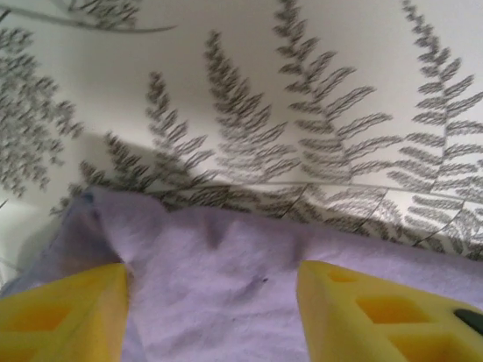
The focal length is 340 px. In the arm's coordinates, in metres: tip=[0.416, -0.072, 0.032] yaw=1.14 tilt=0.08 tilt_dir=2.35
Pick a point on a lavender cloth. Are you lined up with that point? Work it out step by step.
Lavender cloth: at (213, 270)
Going straight down, the gripper lands at: (213, 270)
Offset right in the image ~ -0.001 m
Offset up in the image ~ 0.000 m
Image right, in the arm's axes = (cos(yaw), sin(yaw)) = (cos(1.14), sin(1.14)) = (0.418, 0.909)
Image up, in the arm's axes = (-sin(yaw), cos(yaw)) = (-0.909, 0.418)
Move = offset right * image right + offset up * image up = -0.001 * (0.418, 0.909) + 0.000 * (-0.909, 0.418) = (0.000, -0.001) m
New position = tip + move = (0.416, -0.072) + (0.000, -0.001) = (0.416, -0.073) m
Distance to move = sqrt(0.000**2 + (-0.001)**2) = 0.001 m
Lined up (within 0.02 m)? 0.001 < 0.02, so yes
